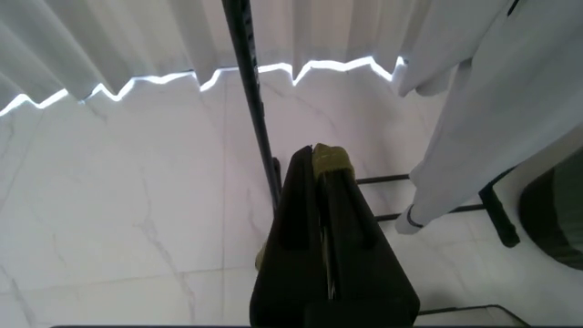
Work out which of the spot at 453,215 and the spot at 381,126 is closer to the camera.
the spot at 453,215

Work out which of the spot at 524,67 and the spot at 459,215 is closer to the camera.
the spot at 524,67

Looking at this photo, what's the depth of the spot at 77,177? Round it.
112 cm

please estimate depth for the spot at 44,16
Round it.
104 cm

